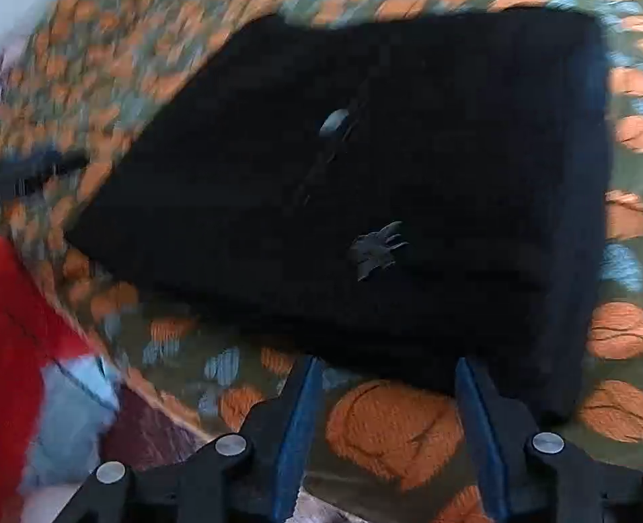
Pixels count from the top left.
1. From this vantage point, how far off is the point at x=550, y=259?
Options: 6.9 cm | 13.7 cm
13.7 cm
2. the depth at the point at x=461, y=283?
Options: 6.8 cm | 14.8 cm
14.8 cm
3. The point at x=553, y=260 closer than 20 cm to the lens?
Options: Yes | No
Yes
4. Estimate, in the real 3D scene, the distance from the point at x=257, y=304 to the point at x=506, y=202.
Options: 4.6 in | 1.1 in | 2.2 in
4.6 in
